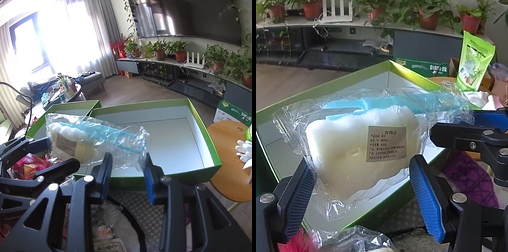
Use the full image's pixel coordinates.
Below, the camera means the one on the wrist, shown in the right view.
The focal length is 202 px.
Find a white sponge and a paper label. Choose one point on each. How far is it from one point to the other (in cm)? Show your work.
White sponge: at (356, 154), depth ≈ 10.0 cm
Paper label: at (387, 144), depth ≈ 10.7 cm
Gap across the image ≈ 1.7 cm
Depth gap = 10.7 − 10.0 = 0.7 cm
Distance = √(gap across the image² + depth gap²) = √(1.7² + 0.7²) = 1.8 cm
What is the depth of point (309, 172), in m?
0.096
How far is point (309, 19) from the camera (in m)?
1.406
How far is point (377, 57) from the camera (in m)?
1.382
